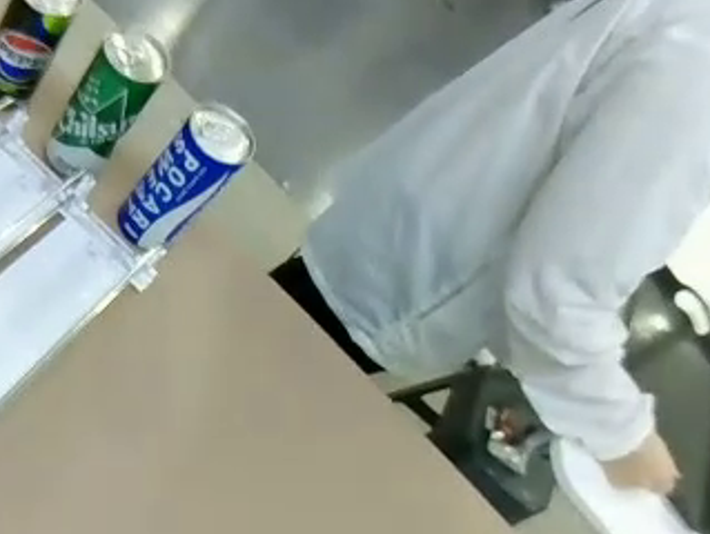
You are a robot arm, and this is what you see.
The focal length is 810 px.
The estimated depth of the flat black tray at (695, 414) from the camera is 111.3 cm.
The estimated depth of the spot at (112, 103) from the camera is 54.7 cm.
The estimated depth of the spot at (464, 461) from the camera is 144.9 cm.
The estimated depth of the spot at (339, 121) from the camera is 237.8 cm.
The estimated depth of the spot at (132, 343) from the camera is 58.4 cm.
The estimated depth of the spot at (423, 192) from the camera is 88.2 cm.
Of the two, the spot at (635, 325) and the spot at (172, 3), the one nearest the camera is the spot at (635, 325).
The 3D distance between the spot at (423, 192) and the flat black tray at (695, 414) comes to 56.6 cm.
